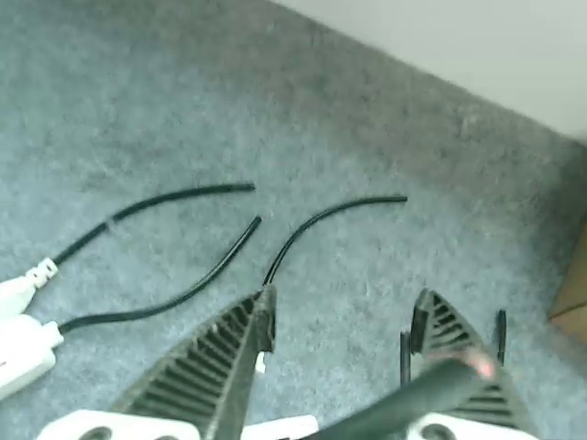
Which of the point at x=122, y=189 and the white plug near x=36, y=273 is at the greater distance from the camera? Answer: point at x=122, y=189
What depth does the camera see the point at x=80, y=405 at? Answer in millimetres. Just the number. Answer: 204
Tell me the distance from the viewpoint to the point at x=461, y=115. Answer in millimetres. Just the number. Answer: 316
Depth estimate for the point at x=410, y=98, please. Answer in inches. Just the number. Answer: 12.6
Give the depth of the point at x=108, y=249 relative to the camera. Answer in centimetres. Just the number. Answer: 24.2
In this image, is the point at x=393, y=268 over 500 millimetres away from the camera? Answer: No
